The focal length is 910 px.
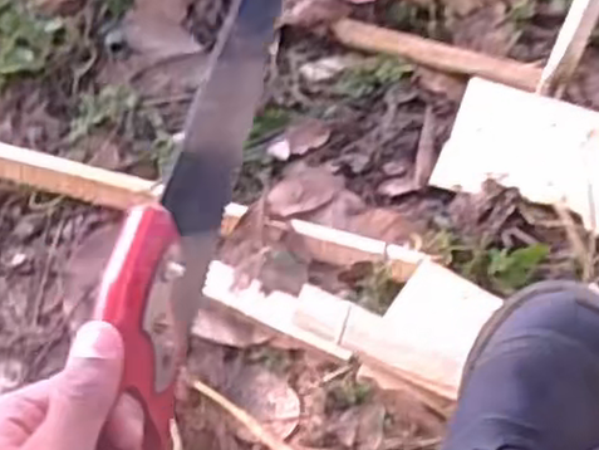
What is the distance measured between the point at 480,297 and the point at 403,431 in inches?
4.43

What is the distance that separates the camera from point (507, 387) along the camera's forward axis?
1.736 ft

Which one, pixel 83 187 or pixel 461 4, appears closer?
pixel 83 187

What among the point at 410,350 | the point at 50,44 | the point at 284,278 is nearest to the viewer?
the point at 410,350

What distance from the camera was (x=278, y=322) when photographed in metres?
0.685

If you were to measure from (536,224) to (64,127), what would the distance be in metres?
0.406

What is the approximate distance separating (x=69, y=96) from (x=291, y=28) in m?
0.211

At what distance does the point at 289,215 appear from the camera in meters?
0.728

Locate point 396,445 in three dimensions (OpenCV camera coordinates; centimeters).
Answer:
(6.6, 15.1, 62.4)

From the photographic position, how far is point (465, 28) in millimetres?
830

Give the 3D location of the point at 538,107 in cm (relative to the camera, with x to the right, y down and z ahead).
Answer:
(20.3, -10.0, 76.8)

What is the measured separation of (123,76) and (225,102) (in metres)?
0.393

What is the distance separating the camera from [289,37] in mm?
843

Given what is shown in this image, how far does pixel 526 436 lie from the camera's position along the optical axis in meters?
0.526

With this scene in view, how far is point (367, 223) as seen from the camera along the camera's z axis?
0.739m

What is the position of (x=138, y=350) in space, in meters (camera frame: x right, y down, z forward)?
(-0.064, 0.049, 0.362)

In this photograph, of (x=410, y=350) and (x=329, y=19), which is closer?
(x=410, y=350)

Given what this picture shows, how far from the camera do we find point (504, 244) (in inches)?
28.19

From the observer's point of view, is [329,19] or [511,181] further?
[329,19]

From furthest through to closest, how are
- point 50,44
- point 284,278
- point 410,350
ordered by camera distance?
point 50,44 → point 284,278 → point 410,350

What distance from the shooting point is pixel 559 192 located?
736 mm

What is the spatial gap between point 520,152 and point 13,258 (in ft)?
1.389

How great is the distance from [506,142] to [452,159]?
47 mm
